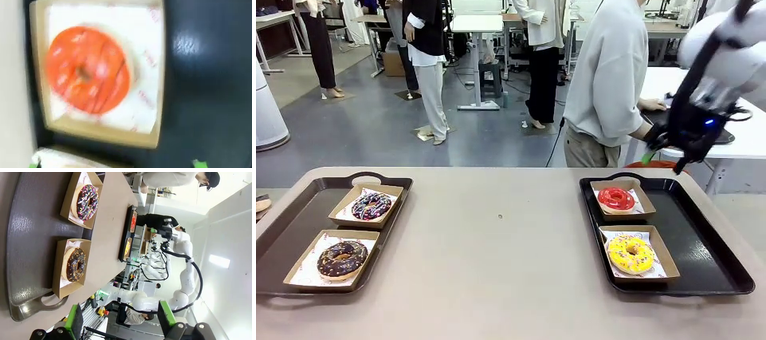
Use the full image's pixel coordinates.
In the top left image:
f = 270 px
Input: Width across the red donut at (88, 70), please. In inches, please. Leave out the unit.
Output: 3.6
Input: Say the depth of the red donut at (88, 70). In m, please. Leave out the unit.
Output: 0.256
